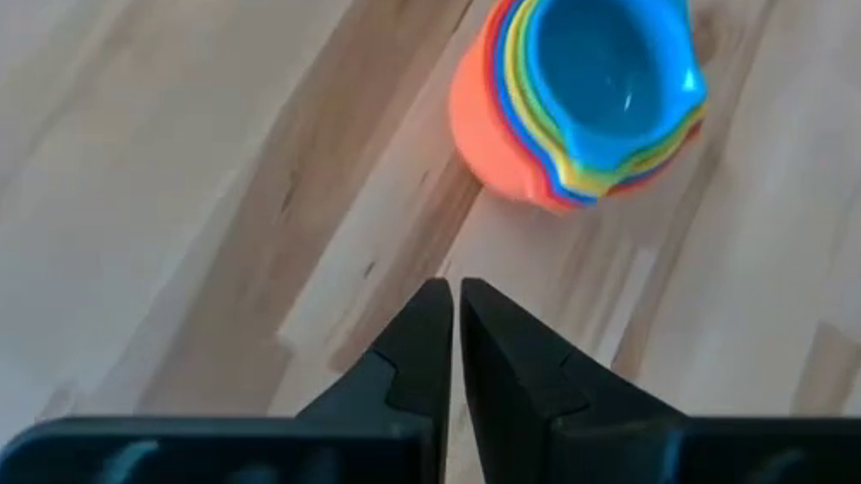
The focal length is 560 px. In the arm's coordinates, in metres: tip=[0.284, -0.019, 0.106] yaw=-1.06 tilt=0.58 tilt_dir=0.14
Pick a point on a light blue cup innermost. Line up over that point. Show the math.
Light blue cup innermost: at (616, 78)
Where the gripper would land: (367, 311)
Gap right in the picture ≈ 0.076 m
Gap up in the picture ≈ 0.079 m
Picture right, in the arm's axes = (cos(yaw), sin(yaw)) = (cos(-1.06), sin(-1.06)) = (0.489, -0.872)
Picture up, in the arm's axes = (-sin(yaw), cos(yaw)) = (0.872, 0.489)
Move = gap right * picture right + gap up * picture up = 0.076 * (0.489, -0.872) + 0.079 * (0.872, 0.489) = (0.106, -0.028) m
Goal = tip + move = (0.284, -0.019) + (0.106, -0.028) = (0.390, -0.047) m
Length of the move = sqrt(0.106^2 + (-0.028)^2) = 0.110 m
Lined up to begin with (within 0.02 m)? 0.110 >= 0.02, so no
